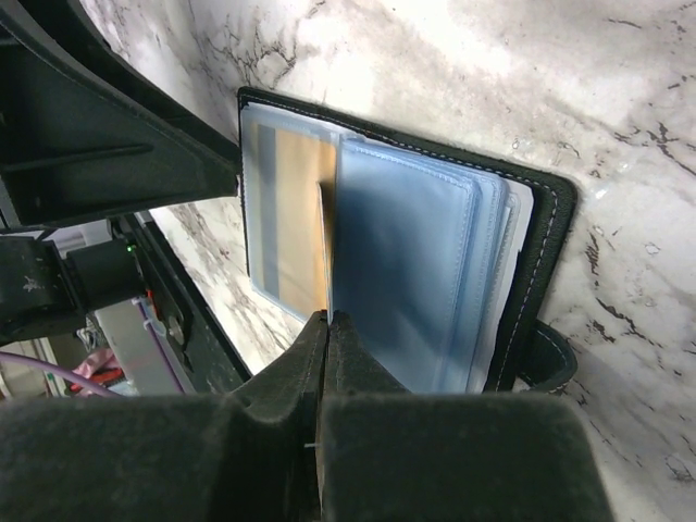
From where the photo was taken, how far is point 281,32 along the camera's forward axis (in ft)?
0.556

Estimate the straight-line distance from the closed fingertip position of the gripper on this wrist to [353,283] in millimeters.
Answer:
22

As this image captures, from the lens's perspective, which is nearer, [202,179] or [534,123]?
[534,123]

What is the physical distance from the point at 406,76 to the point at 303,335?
0.085 m

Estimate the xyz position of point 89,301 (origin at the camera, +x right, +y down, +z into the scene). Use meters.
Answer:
(-0.242, 0.035, 0.391)

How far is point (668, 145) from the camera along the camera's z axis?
88 millimetres

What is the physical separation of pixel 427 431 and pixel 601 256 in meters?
0.094

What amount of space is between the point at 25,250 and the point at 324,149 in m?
0.333

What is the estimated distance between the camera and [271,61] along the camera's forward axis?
0.592 ft

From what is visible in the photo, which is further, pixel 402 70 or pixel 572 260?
pixel 402 70

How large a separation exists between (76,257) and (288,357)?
0.376 metres

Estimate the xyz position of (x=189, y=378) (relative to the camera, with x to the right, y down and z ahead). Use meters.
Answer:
(-0.172, 0.122, 0.452)

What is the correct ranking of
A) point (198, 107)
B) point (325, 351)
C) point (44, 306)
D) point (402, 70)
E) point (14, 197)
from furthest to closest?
point (44, 306) > point (198, 107) > point (14, 197) > point (402, 70) > point (325, 351)

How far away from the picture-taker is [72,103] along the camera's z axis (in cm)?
15.8

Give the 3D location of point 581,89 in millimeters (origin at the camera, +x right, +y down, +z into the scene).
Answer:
(53, -40, 97)

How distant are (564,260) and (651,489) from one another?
67 mm

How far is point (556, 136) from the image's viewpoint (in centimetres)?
10.4

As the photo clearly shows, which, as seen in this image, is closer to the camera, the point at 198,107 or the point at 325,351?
the point at 325,351

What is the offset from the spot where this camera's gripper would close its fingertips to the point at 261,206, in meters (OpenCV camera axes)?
(-0.037, -0.047, 0.053)

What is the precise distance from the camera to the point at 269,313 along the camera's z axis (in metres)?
0.260

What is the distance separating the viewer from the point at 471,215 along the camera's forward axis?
0.387ft

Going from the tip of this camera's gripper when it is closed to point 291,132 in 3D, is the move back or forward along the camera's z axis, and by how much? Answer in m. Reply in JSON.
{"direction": "forward", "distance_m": 0.021}

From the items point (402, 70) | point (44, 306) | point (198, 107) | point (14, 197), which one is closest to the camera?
point (402, 70)

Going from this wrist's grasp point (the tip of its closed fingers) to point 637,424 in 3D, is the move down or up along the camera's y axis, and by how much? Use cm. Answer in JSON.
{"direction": "down", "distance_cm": 2.3}

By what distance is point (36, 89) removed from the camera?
15.3cm

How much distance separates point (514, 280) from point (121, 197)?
0.501 ft

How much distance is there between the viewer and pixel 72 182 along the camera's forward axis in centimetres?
16.5
